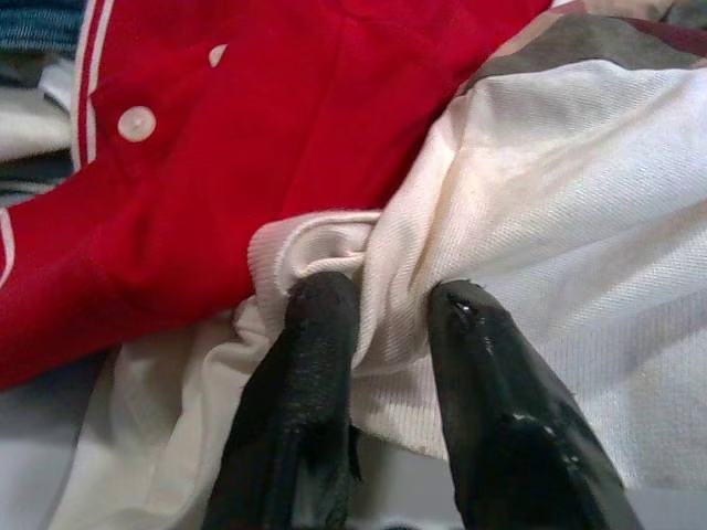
- Guess how far the white button is from the lens. I need it in centimeters. Digits only.
= 13.3
- How wide is the white button where the fingers would close on it, in centimeters? Digits only.
= 1.2
